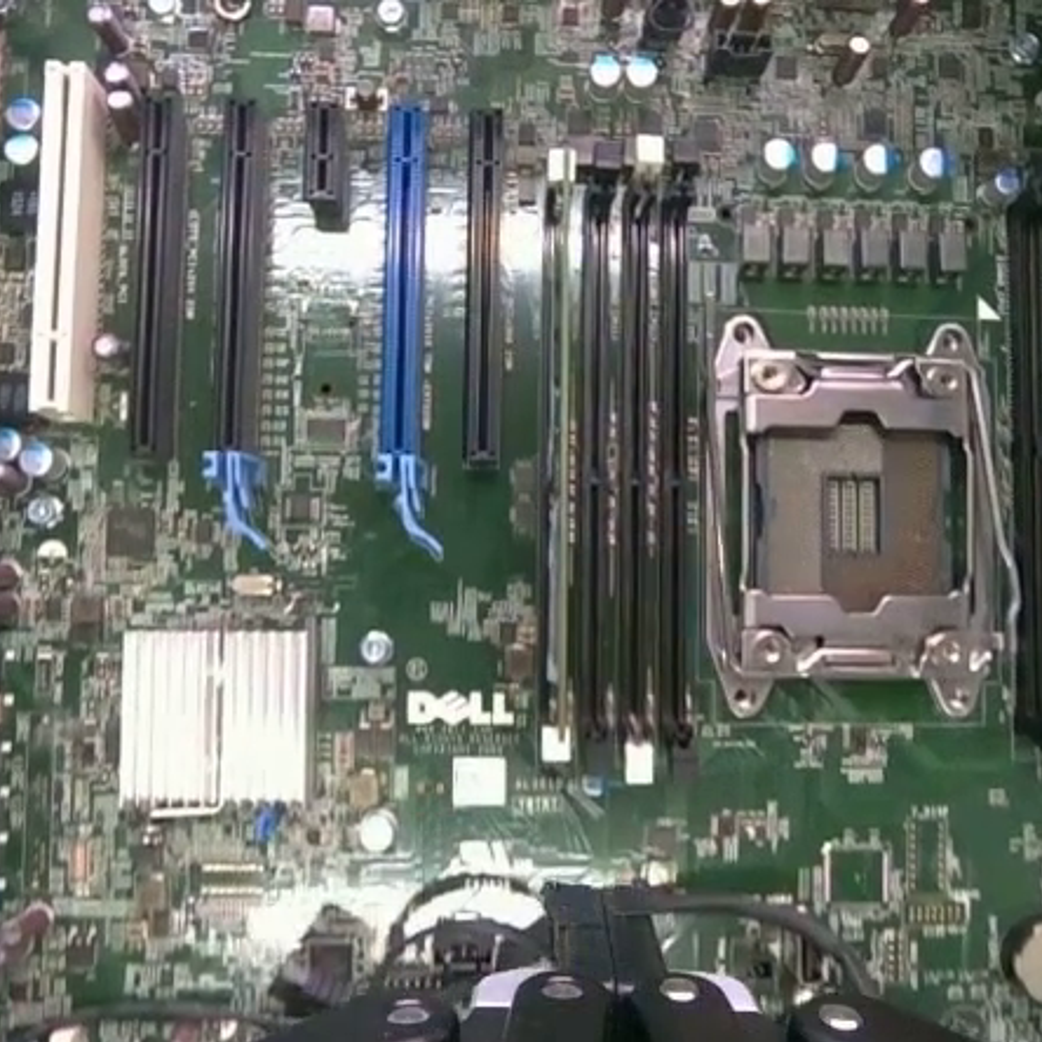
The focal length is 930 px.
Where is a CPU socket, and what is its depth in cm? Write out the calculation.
Pixel: (855, 533)
Edge pixels: (859, 676), (863, 354)
Apparent size = sqrt((863 - 859)^2 + (676 - 354)^2) = 322 px
Actual size: about 8.2 cm
Depth = focal length * actual size / apparent size = 930 * 8.2 / 322 = 23.7 cm
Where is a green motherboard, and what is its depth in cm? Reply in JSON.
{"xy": [407, 752], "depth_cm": 23.0}
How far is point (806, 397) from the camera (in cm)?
23.2
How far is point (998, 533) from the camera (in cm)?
23.5
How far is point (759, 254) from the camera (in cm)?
23.6
